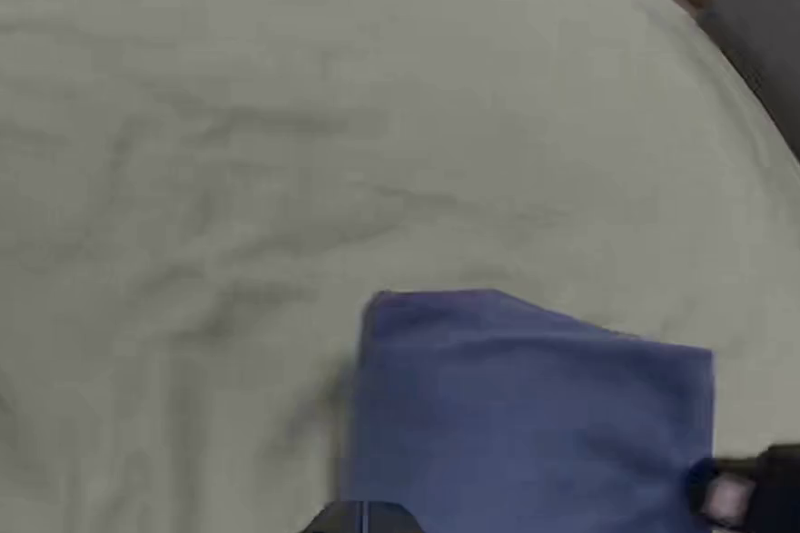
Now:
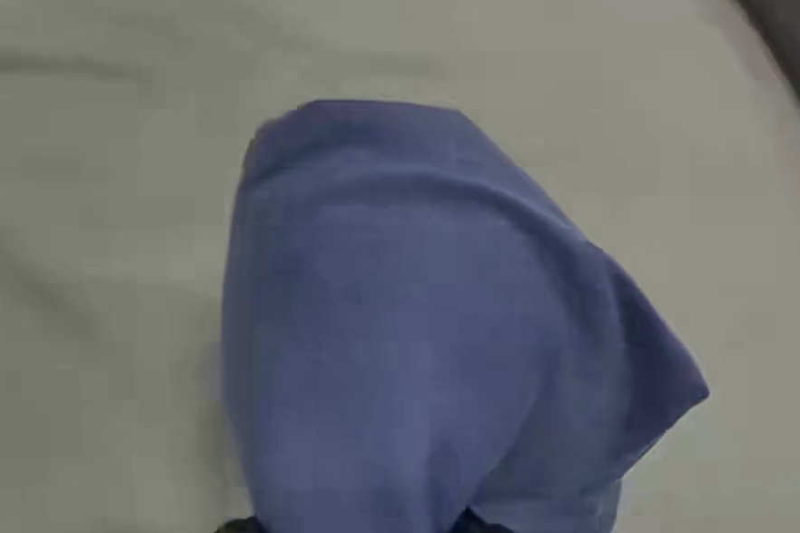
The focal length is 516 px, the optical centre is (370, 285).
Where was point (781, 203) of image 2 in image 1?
[747, 230]
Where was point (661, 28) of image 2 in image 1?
[612, 62]
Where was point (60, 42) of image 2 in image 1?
out of view
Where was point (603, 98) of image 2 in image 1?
[521, 125]
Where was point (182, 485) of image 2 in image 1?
[4, 460]
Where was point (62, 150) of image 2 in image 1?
out of view
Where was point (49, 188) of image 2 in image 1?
out of view
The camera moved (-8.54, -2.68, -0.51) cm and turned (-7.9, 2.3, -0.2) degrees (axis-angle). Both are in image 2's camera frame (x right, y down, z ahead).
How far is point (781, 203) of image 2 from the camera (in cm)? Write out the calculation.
Match in image 1: (747, 230)
Lens distortion: too large to triangulate
Depth by eye ≈ 46.5 cm
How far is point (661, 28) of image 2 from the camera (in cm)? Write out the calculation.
Match in image 1: (612, 62)
Lens distortion: too large to triangulate
Depth by eye ≈ 52.0 cm
